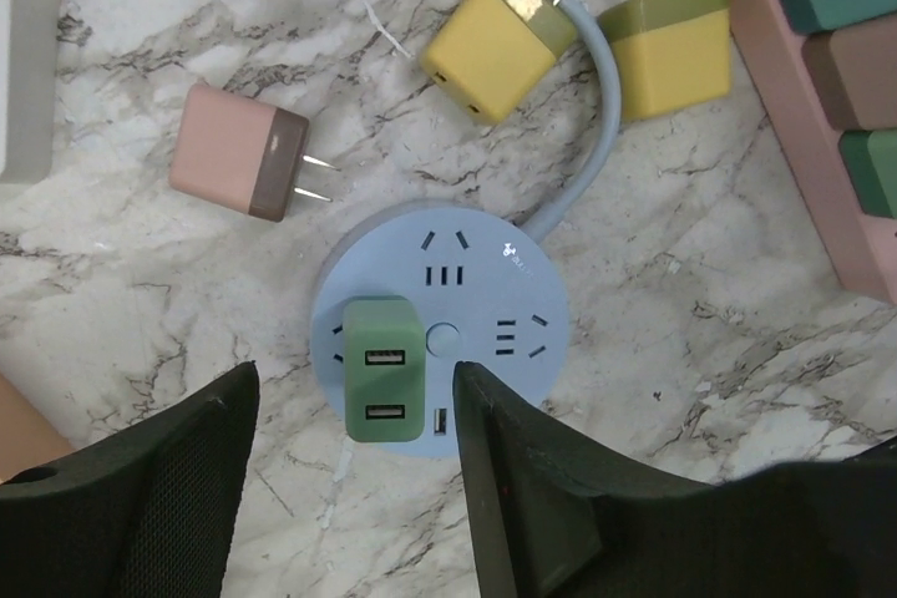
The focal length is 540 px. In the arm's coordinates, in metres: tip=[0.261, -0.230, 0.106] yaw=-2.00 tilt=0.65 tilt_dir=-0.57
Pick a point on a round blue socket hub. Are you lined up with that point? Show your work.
Round blue socket hub: pixel (437, 254)
Going straight down, the gripper lands at: (351, 350)
Offset right in the image ~ 0.037 m
Offset up in the image ~ 0.023 m
Image right, in the arm's axes = (cos(yaw), sin(yaw)) = (cos(-2.00), sin(-2.00)) = (-0.416, -0.909)
Image up, in the arm's axes = (-sin(yaw), cos(yaw)) = (0.909, -0.416)
Move = offset right * image right + offset up * image up = 0.037 * (-0.416, -0.909) + 0.023 * (0.909, -0.416) = (0.006, -0.043) m
Target = tip + move = (0.261, -0.230) + (0.006, -0.043) = (0.267, -0.273) m
Distance to move = sqrt(0.006**2 + (-0.043)**2) = 0.043 m
Lined up (within 0.02 m)? 0.043 >= 0.02, so no
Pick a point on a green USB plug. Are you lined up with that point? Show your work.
Green USB plug: pixel (383, 323)
Going straight down, the gripper lands at: (351, 350)
Offset right in the image ~ 0.011 m
Offset up in the image ~ 0.008 m
Image right, in the arm's axes = (cos(yaw), sin(yaw)) = (cos(-2.00), sin(-2.00)) = (-0.416, -0.909)
Image up, in the arm's axes = (-sin(yaw), cos(yaw)) = (0.909, -0.416)
Move = offset right * image right + offset up * image up = 0.011 * (-0.416, -0.909) + 0.008 * (0.909, -0.416) = (0.003, -0.013) m
Target = tip + move = (0.261, -0.230) + (0.003, -0.013) = (0.264, -0.243) m
Distance to move = sqrt(0.003**2 + (-0.013)**2) = 0.013 m
Lined up (within 0.02 m)? 0.013 < 0.02, so yes
